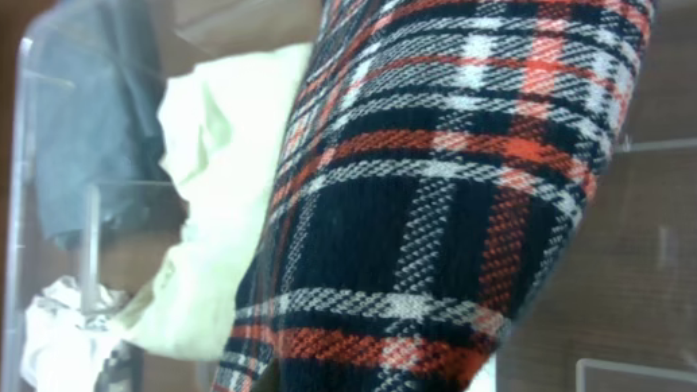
(1) Out of the surface at (127, 373) and the surface at (610, 380), which is closer in?
Solution: the surface at (610, 380)
(2) The surface at (674, 112) is how far from the camera?
Solution: about 0.203 m
(3) Which of the surface at (517, 220) and the surface at (619, 171) is at the greater distance from the camera?
Solution: the surface at (619, 171)
(4) For this image, determine the depth of the surface at (58, 35).
Solution: about 0.262 m
(5) distance from camera to the surface at (398, 251)?
Solution: about 0.063 m
